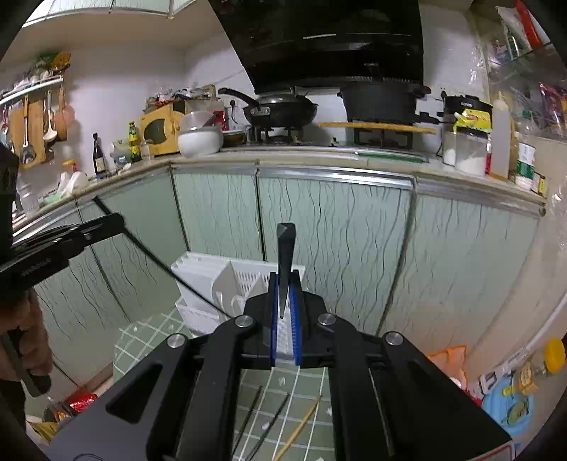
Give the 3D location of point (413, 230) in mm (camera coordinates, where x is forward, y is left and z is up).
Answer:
(478, -333, -9)

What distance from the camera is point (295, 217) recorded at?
0.65m

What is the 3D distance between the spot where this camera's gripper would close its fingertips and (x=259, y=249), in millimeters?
653

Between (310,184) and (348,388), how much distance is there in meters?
0.57

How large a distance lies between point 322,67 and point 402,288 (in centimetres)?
99.8

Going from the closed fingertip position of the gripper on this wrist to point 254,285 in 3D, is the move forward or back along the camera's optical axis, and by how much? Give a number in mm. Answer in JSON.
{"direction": "forward", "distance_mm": 235}

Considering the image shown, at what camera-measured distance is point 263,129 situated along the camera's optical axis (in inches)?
35.35

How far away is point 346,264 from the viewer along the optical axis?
2.066ft

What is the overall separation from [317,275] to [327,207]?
9.51 inches

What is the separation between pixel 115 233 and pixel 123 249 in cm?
73.7

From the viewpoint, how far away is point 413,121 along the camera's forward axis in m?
0.58

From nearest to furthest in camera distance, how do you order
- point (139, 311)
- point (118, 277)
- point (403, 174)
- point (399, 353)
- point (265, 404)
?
point (399, 353), point (265, 404), point (403, 174), point (118, 277), point (139, 311)

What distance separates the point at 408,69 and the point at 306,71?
1.650 feet

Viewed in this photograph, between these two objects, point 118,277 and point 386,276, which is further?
point 118,277

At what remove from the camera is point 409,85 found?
1.665ft

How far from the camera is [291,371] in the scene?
35.2 centimetres

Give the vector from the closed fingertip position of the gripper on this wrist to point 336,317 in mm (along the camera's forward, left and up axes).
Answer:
(-48, -22, 0)

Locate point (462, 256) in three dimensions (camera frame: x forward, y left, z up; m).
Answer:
(0.426, -0.480, -0.079)

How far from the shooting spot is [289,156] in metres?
0.59

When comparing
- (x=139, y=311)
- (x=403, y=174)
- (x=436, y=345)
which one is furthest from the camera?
(x=139, y=311)

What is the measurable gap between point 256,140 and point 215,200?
38.1 centimetres

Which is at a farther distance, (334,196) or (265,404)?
(334,196)

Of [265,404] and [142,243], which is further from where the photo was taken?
[142,243]

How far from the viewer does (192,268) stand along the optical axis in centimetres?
36.4

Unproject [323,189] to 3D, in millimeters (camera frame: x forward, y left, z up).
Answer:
(574, -114, 100)

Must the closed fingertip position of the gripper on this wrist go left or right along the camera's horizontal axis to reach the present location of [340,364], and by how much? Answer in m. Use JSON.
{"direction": "right", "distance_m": 0.018}

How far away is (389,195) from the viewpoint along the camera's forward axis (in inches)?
19.35
